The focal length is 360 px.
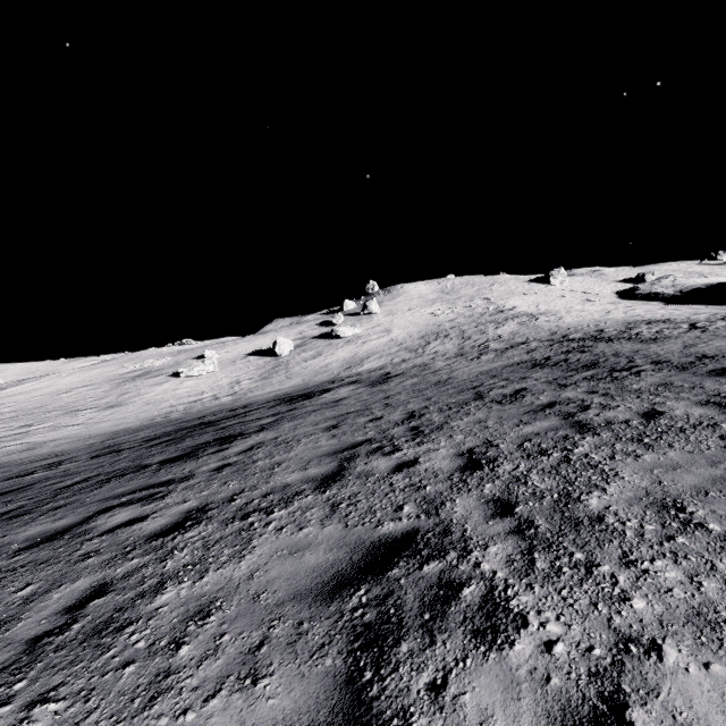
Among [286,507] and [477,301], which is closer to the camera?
[286,507]

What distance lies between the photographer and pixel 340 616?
262 cm

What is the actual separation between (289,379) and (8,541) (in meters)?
26.0

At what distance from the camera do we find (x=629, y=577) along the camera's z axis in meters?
2.50

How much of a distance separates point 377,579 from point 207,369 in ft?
124

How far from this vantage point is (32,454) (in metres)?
17.0

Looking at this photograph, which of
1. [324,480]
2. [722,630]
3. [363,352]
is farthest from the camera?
[363,352]

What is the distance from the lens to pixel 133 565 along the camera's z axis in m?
3.94

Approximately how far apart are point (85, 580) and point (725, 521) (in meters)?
5.97

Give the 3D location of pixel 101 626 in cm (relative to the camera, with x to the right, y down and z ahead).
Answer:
(-215, 217, 299)

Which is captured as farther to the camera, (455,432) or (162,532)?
(455,432)

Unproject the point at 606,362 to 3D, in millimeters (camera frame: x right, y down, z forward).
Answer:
(8007, -19, 11945)

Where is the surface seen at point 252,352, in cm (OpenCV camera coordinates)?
(-1368, -133, 4491)

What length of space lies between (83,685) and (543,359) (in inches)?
660

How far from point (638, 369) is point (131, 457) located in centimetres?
1470

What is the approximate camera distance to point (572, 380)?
10.0 m

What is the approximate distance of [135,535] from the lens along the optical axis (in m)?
4.76

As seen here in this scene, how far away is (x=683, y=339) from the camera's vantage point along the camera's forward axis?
13.9m

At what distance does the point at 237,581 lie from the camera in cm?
330

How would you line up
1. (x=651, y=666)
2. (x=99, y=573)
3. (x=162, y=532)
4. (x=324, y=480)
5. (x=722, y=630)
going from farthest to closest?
(x=324, y=480)
(x=162, y=532)
(x=99, y=573)
(x=722, y=630)
(x=651, y=666)

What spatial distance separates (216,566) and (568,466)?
416 cm

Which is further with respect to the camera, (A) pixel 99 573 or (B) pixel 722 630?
(A) pixel 99 573

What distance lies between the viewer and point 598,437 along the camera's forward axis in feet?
17.4
